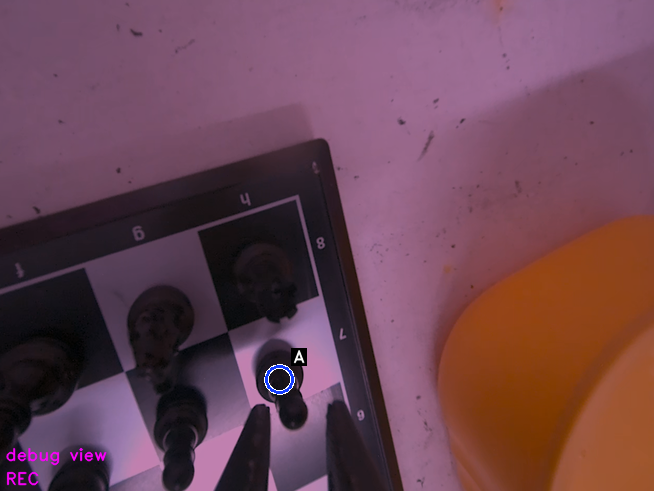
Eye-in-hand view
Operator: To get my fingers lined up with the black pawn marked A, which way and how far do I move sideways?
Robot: 6mm to the left
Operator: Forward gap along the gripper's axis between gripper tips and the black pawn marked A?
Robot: ~19mm
